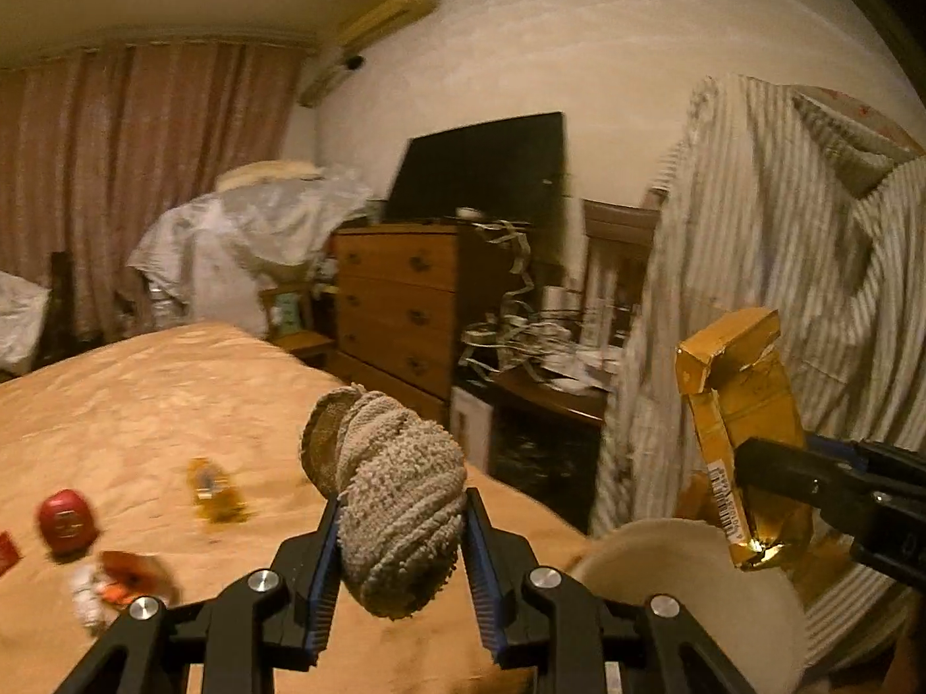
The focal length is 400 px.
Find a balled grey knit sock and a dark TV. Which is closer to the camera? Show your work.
Balled grey knit sock: at (399, 475), depth ~ 10.4 cm
Dark TV: at (501, 169), depth ~ 135.5 cm
Comparison: 10.4 < 135.5
Closer to the camera: balled grey knit sock
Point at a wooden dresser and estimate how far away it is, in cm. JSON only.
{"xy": [413, 285], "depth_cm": 142.5}
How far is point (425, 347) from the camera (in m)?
1.46
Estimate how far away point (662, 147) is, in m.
0.93
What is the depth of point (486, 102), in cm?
138.5
